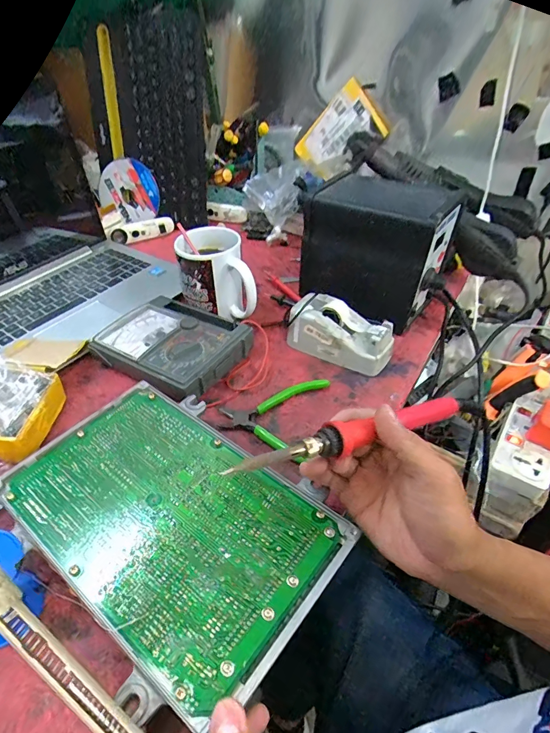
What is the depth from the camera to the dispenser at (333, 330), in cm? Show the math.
Opposite edges: (289, 313), (391, 355)
Real size parallel to the image plane ~ 12.8 cm
Size in pixels = sqrt((391 - 289)**2 + (355 - 313)**2) = 110 px
Focal length ~ 390 px
Distance from the camera = focal length * real size / size in pixels = 390 * 12.8 / 110 = 45.4 cm
